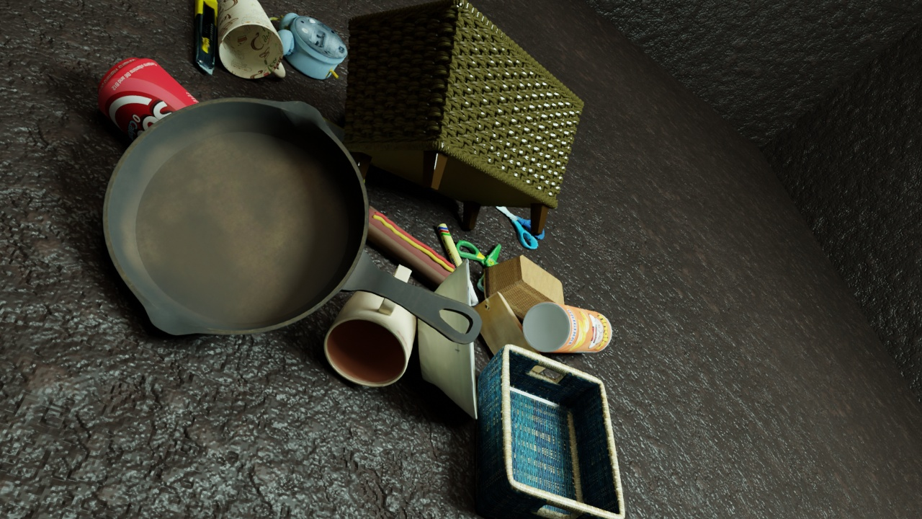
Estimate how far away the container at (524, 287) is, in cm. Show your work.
Opposite edges: (486, 296), (549, 272)
Real span across the line of sight ≈ 9.4 cm
Apparent span = √((549 - 486)² + (296 - 272)²) = 67 px
Focal length ≈ 660 px
Depth = focal length · real span / apparent span = 660 · 9.4 / 67 = 92.6 cm
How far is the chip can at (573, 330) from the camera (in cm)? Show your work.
Opposite edges: (522, 328), (611, 328)
Real span across the line of sight ≈ 12.1 cm
Apparent span = 611 - 522 = 89 px
Depth = focal length · real span / apparent span = 660 · 12.1 / 89 = 89.7 cm
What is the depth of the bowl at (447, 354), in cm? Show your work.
Opposite edges: (466, 259), (465, 411)
Real span across the line of sight ≈ 16.8 cm
Apparent span = √((466 - 465)² + (411 - 259)²) = 152 px
Depth = focal length · real span / apparent span = 660 · 16.8 / 152 = 72.9 cm
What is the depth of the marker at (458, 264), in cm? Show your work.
Opposite edges: (441, 223), (476, 303)
Real span across the line of sight ≈ 12.2 cm
Apparent span = √((476 - 441)² + (303 - 223)²) = 87 px
Depth = focal length · real span / apparent span = 660 · 12.2 / 87 = 92.6 cm
